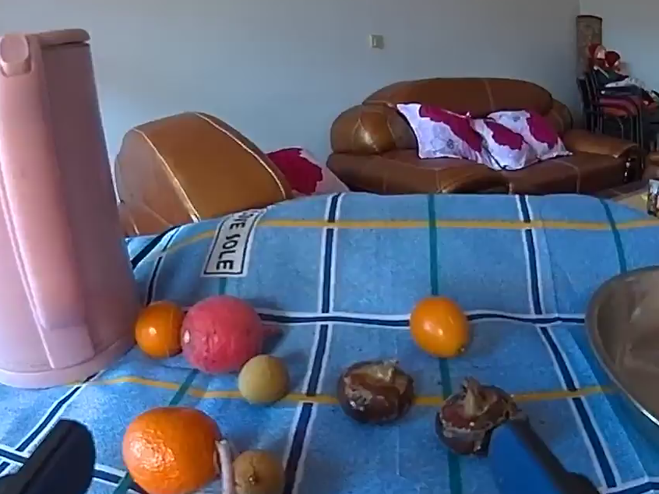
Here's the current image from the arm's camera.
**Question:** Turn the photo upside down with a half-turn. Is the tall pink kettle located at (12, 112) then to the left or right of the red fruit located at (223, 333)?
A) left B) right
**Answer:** B

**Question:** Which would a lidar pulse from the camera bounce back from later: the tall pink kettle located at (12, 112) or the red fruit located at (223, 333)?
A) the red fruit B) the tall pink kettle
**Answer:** A

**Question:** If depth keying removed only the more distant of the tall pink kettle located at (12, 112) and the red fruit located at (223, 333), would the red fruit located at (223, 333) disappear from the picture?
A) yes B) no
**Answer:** A

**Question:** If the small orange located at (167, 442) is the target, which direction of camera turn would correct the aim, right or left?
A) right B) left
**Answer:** B

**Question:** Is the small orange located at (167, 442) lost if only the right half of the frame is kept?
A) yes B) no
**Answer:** A

